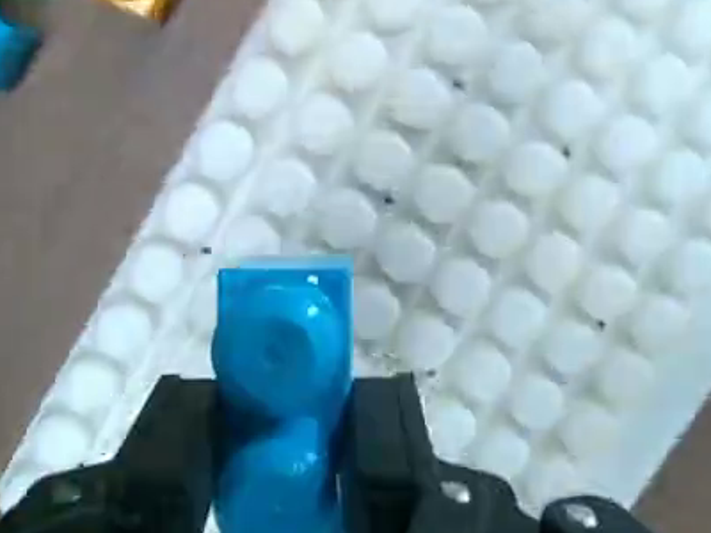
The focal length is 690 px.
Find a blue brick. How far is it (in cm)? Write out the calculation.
Pixel: (283, 333)
Opposite edges: (223, 434), (336, 434)
Size in pixels = 336 - 223 = 113 px
Physical size: about 2.2 cm
Depth = focal length * physical size / size in pixels = 690 * 2.2 / 113 = 13.4 cm
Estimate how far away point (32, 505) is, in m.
0.097
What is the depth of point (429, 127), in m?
0.307
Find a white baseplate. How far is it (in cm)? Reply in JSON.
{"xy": [576, 173], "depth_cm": 31.7}
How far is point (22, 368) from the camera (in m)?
0.349
